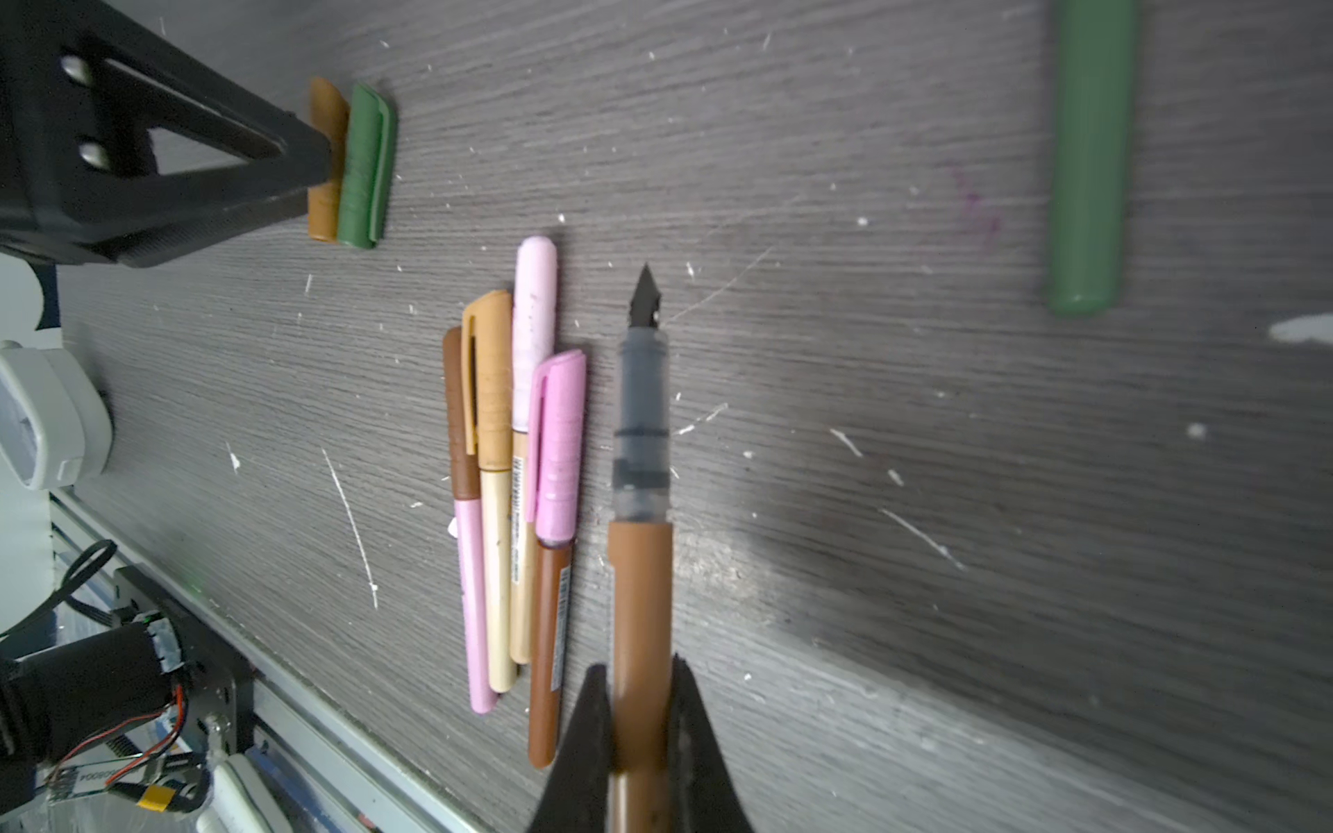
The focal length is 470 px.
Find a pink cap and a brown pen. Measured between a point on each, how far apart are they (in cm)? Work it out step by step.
Pink cap: pixel (562, 374), depth ~ 14.5 cm
Brown pen: pixel (641, 470), depth ~ 7.9 cm
Difference in the image plane ~ 3.2 cm
Depth difference = 14.5 - 7.9 = 6.6 cm
Total distance = sqrt(difference in the image plane**2 + depth difference**2) = sqrt(3.2**2 + 6.6**2) = 7.3 cm
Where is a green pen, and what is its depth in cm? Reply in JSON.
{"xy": [372, 123], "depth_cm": 18.3}
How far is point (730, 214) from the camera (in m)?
0.13
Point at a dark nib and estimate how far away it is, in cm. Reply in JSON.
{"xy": [646, 302], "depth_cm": 8.8}
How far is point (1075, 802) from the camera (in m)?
0.10
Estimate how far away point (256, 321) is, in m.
0.25
